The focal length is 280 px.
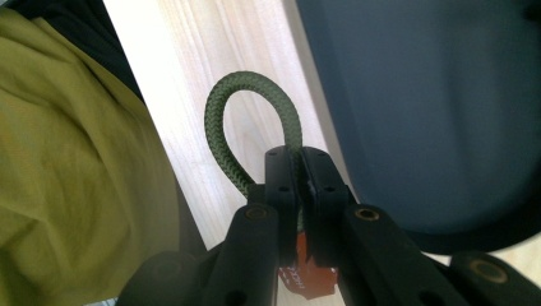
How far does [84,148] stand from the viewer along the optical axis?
26.8cm

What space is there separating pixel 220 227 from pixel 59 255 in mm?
174

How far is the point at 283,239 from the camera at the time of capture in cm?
8.1

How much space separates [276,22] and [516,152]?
20.0 cm

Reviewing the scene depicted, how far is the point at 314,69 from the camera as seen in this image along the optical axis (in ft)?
0.66

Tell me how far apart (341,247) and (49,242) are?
0.31m

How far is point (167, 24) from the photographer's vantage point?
205 mm

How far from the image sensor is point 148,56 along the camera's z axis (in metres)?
0.21

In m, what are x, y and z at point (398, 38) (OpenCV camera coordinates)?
(0.090, -0.080, 0.191)

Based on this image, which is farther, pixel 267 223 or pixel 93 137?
pixel 93 137

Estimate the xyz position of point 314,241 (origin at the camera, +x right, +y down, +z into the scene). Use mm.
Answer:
(13, 26, 82)

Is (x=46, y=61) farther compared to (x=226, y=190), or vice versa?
(x=46, y=61)

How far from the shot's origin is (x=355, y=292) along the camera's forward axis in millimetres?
68

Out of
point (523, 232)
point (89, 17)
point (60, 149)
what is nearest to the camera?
point (523, 232)

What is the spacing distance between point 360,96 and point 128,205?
245mm

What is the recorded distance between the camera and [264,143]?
22.1cm

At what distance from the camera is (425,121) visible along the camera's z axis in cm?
20.3

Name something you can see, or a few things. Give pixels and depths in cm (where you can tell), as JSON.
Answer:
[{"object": "red tag", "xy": [305, 274]}, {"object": "pale bench", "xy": [192, 77], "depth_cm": 21.4}, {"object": "yellow sleeve", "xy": [70, 166], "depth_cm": 26.4}]
